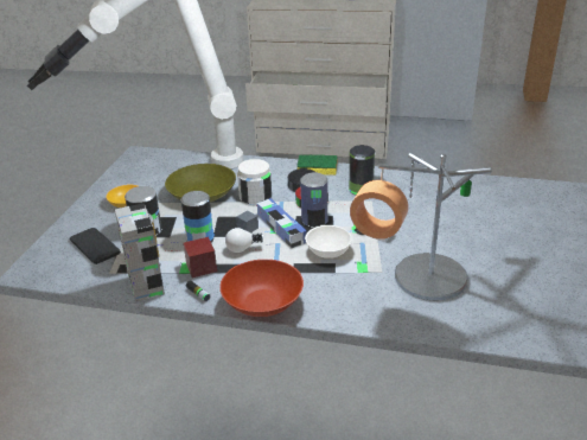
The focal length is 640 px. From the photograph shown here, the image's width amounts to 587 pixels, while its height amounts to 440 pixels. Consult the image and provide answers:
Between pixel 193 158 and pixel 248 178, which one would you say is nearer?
pixel 248 178

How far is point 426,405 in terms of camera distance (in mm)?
1922

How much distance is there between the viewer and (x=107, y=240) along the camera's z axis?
60.52 inches

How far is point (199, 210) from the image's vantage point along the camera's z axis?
1456 millimetres

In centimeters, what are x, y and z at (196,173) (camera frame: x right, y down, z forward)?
(-27.1, -12.9, 177.2)

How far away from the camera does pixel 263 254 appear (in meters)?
1.48

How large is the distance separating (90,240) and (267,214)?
43.1 cm

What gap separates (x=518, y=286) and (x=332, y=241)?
422mm

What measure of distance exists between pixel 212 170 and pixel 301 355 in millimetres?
718

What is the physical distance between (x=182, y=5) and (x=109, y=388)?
1.18 m

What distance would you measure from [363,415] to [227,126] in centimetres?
93.3

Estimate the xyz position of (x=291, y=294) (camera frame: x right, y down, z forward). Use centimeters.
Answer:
(-0.5, 15.6, 133.8)

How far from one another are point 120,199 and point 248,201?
0.35 m

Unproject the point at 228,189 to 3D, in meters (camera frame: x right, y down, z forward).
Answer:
(-0.169, -0.080, 1.653)

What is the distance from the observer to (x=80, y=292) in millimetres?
1388

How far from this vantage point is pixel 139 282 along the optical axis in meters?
1.33

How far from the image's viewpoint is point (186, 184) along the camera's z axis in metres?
1.75

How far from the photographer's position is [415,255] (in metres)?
1.44

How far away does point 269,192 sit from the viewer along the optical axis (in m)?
1.67
